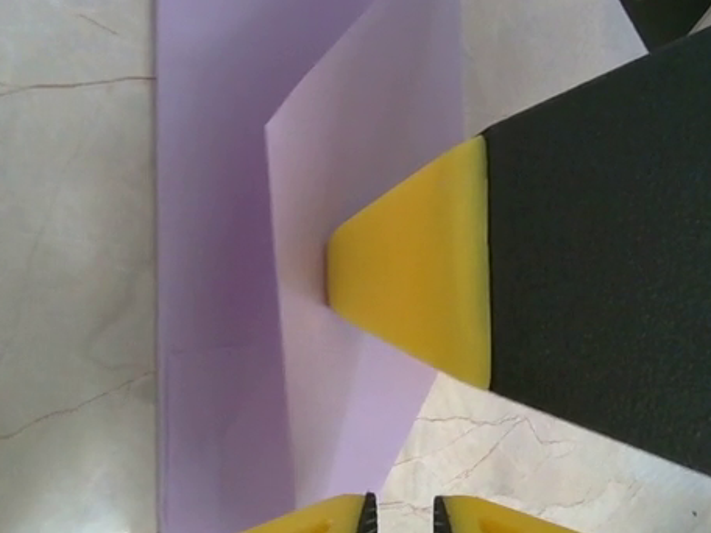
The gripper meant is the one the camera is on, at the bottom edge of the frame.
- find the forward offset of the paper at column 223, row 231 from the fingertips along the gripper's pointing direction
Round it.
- 2 inches
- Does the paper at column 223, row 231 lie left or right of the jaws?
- Left
